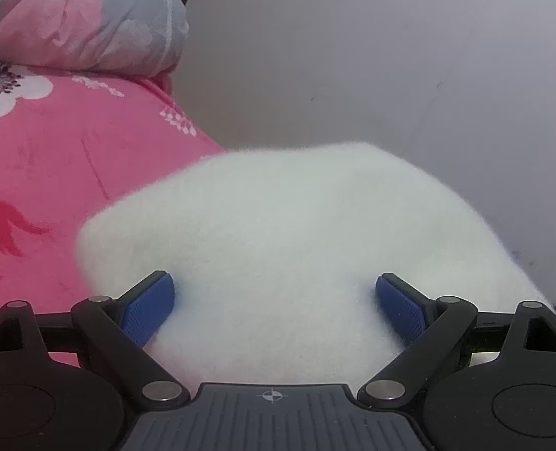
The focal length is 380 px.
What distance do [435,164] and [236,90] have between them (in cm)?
84.0

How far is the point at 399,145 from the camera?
1109mm

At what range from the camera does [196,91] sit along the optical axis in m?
1.604

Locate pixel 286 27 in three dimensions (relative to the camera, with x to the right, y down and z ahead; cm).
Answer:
(3.2, -72.6, 126.2)

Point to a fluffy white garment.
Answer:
(288, 224)

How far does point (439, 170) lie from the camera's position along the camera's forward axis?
1051 mm

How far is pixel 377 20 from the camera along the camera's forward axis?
1062mm

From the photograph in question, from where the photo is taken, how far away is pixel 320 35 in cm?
119.2

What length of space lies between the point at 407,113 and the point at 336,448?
1155 mm

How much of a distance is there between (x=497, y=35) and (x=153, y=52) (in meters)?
0.924

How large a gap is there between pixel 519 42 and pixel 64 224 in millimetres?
1141

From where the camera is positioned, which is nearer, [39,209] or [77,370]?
[77,370]

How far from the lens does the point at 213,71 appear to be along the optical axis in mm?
1517

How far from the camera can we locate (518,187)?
91.7 centimetres

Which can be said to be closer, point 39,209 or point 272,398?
point 272,398

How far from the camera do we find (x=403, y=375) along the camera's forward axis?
0.070 meters

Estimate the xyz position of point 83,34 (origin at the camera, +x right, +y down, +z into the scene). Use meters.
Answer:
(-0.318, -0.305, 0.501)

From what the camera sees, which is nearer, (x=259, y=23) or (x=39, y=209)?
(x=39, y=209)
